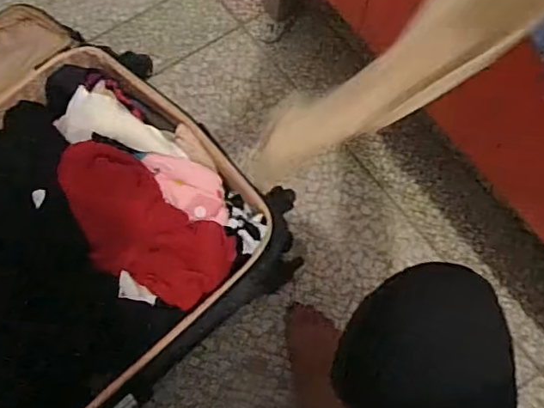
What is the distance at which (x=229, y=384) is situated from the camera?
0.879 meters

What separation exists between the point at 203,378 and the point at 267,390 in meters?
0.110

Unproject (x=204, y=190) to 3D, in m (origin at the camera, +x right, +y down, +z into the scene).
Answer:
(-0.091, -0.018, 0.728)

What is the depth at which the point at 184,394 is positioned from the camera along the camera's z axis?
0.853m

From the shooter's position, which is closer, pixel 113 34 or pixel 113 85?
pixel 113 85

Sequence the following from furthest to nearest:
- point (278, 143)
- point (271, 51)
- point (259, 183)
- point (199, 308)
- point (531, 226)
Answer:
1. point (271, 51)
2. point (259, 183)
3. point (531, 226)
4. point (199, 308)
5. point (278, 143)

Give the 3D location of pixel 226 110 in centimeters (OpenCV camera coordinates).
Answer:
(-9.1, -18.1, 105.8)

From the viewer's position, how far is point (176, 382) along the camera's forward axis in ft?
2.793

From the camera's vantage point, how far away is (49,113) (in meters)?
0.848

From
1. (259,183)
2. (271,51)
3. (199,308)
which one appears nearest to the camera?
(199,308)

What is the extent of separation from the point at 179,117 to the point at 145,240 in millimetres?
180

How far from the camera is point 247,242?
68.0cm

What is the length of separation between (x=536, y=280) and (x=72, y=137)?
2.593 feet

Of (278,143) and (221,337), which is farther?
(221,337)

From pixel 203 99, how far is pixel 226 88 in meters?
0.052

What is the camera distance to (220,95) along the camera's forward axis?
106.9 centimetres

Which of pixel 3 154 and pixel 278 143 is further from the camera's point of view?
pixel 3 154

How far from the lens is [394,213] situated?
3.313 feet

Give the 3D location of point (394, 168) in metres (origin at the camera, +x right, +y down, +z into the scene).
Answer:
(0.221, -0.064, 1.045)

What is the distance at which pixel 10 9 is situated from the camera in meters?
1.116

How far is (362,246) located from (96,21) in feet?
2.398

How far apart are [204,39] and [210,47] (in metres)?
0.023

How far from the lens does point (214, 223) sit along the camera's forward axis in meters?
0.714
